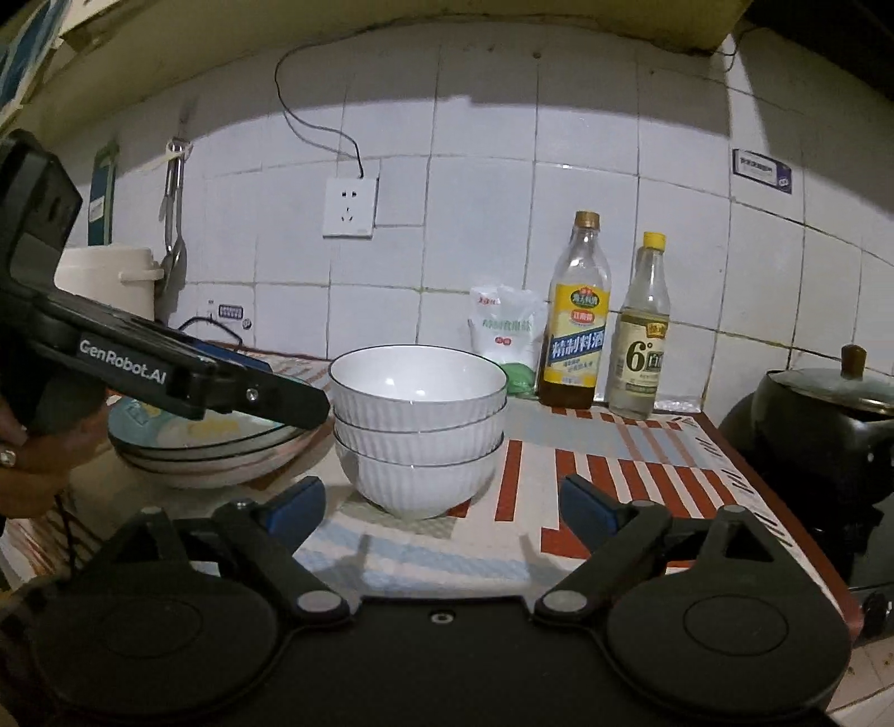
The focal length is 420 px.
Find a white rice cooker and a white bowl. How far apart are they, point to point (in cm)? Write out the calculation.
White rice cooker: pixel (116, 276), depth ≈ 53.9 cm
White bowl: pixel (408, 490), depth ≈ 24.6 cm
Gap across the image ≈ 59.8 cm
Depth gap = 53.9 - 24.6 = 29.3 cm
Distance = √(gap across the image² + depth gap²) = √(59.8² + 29.3²) = 66.6 cm
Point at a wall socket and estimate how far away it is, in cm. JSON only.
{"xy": [349, 213], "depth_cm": 59.3}
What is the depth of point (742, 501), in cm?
31.0
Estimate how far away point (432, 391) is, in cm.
32.9
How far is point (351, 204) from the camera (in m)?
0.59
